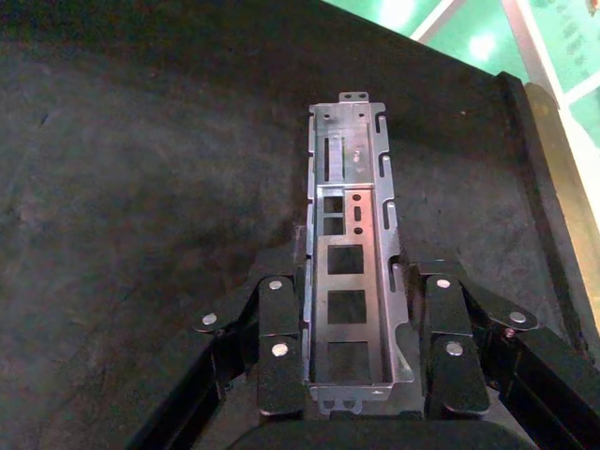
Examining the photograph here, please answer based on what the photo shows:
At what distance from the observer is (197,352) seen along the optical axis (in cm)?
9.7

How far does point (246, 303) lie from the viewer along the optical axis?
11.5 centimetres

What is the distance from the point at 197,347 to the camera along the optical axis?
0.099 m

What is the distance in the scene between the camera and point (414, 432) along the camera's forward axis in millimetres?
70

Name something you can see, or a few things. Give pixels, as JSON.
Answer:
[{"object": "tray", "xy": [98, 187]}]
